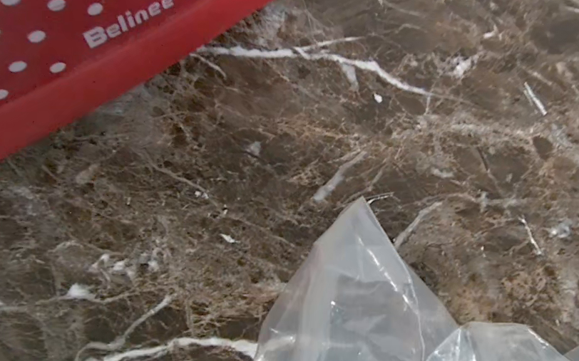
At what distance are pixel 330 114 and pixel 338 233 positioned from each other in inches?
2.77

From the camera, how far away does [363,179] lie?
0.29 m

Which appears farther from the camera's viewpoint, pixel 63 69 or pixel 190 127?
pixel 190 127

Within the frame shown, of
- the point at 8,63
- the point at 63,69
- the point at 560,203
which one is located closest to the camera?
the point at 8,63

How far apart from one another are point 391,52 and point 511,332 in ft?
0.60

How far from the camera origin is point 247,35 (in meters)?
0.31

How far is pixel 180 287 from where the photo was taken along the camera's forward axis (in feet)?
0.88

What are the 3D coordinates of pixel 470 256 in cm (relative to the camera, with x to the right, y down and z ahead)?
(11.1, 4.4, 28.0)

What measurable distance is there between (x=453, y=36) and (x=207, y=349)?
24.1 cm

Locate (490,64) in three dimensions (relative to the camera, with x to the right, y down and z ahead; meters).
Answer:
(0.144, -0.078, 0.318)

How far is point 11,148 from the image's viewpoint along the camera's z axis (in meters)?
0.26

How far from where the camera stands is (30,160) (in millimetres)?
281

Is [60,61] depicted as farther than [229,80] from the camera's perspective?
No

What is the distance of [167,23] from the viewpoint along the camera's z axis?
26.3 centimetres

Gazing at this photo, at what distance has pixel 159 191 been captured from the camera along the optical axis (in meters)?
0.28

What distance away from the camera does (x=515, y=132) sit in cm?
30.5

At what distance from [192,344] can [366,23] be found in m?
0.21

